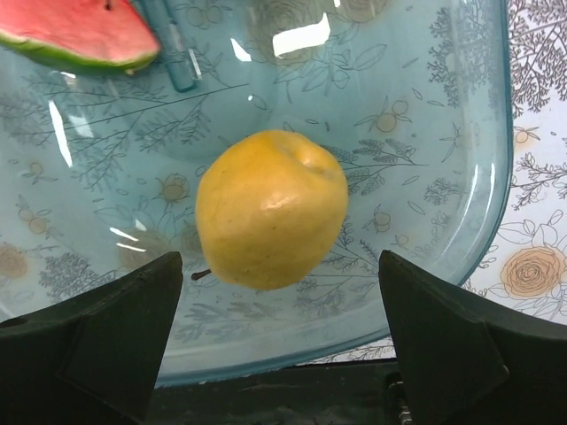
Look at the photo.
- gripper tip distance to the yellow lemon at (270, 208): 0.9 inches
